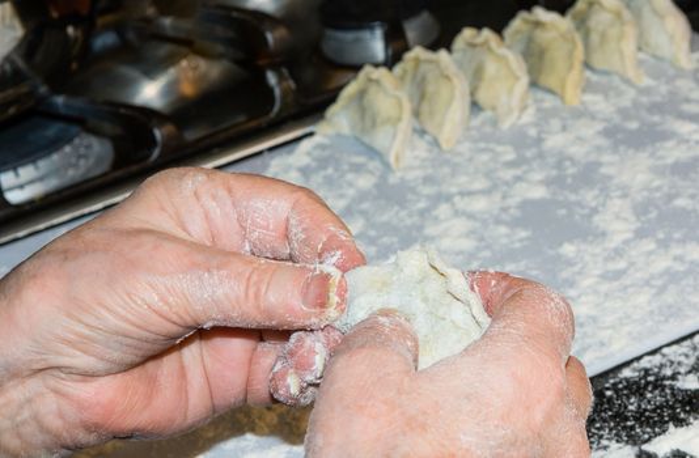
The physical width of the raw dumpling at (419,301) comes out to 5.0 centimetres.
